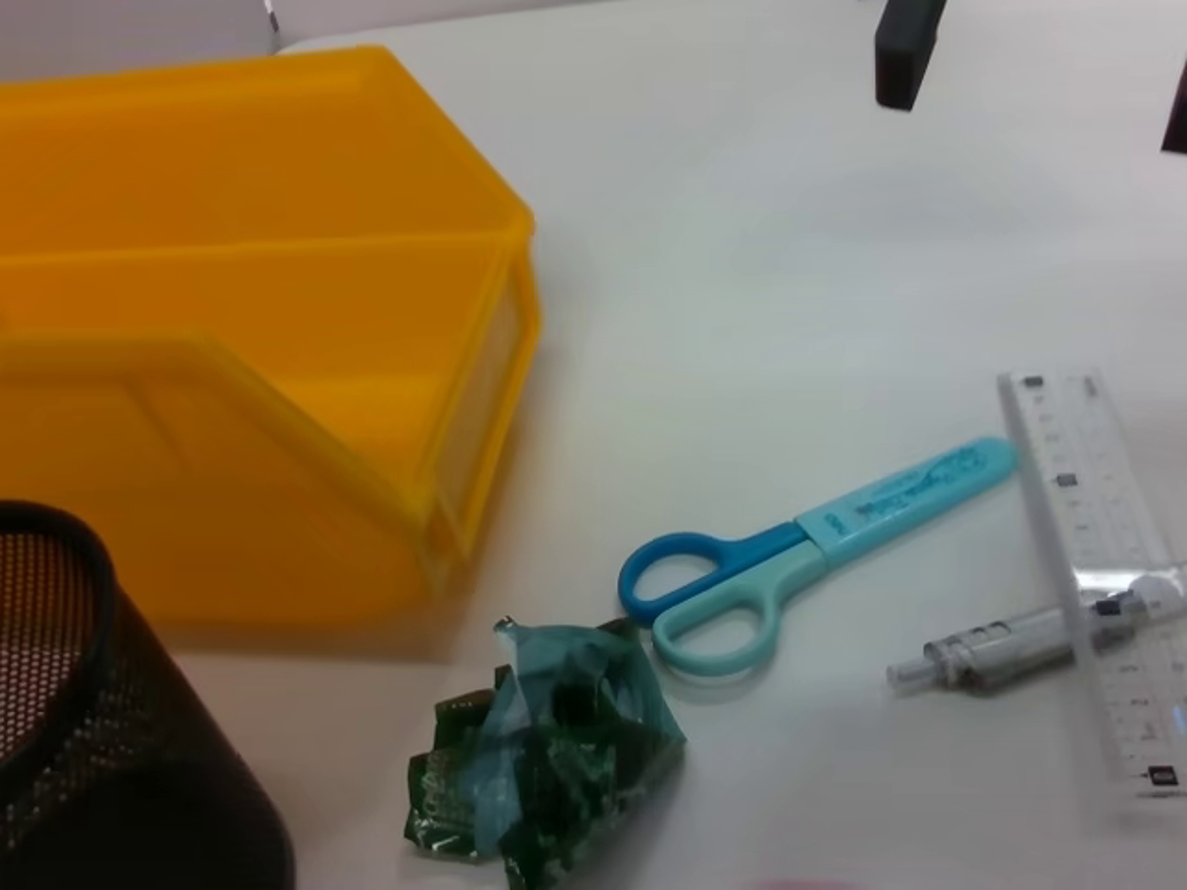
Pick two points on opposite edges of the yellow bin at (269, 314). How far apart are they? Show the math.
Physical size ≈ 17.0 cm
Edge pixels: (269, 60), (269, 623)
Size in pixels = 623 − 60 = 563 px
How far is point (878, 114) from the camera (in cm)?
50.4
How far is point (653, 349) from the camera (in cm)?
40.6
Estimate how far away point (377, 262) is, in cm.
38.0
